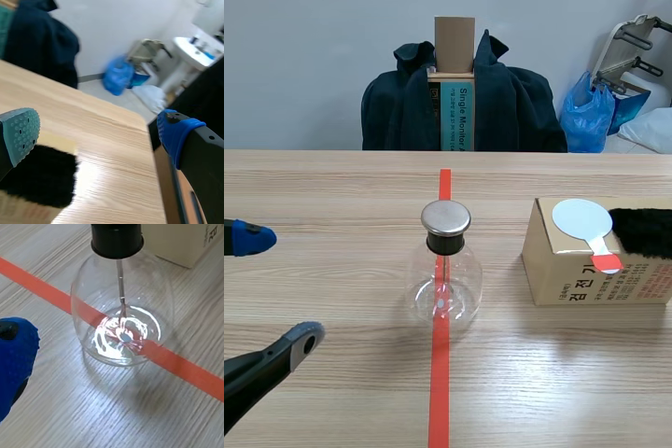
[INFO] the surface at (89, 424) distance from lens: 12.1 inches
[INFO] range to the flask located at (121, 307): 11.4 inches
[INFO] depth reading for the surface at (12, 277): 16.8 inches
[INFO] distance camera to the surface at (132, 443): 11.5 inches
